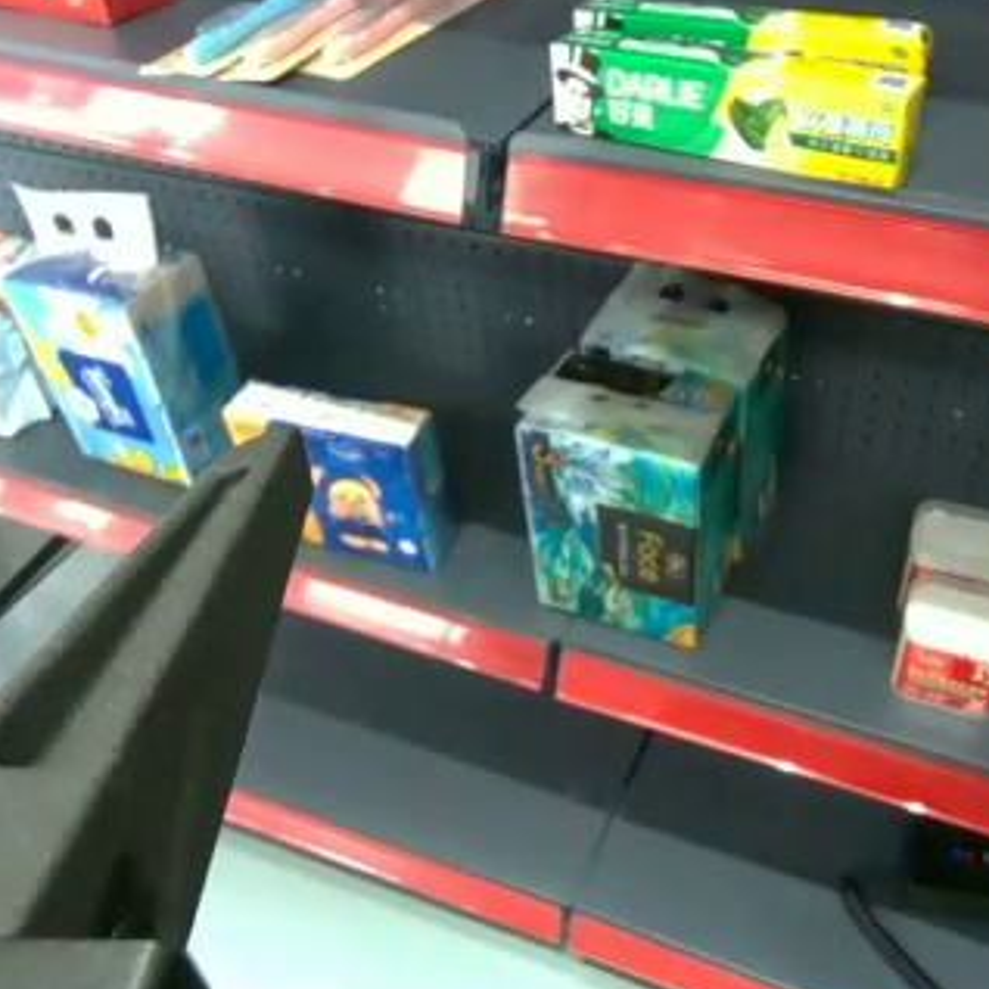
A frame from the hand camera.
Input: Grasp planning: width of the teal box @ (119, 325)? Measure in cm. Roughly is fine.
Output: 15
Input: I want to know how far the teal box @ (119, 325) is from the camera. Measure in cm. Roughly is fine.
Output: 76
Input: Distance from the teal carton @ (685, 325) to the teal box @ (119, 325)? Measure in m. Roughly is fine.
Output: 0.43
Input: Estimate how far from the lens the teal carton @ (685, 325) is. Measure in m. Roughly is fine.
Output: 0.74
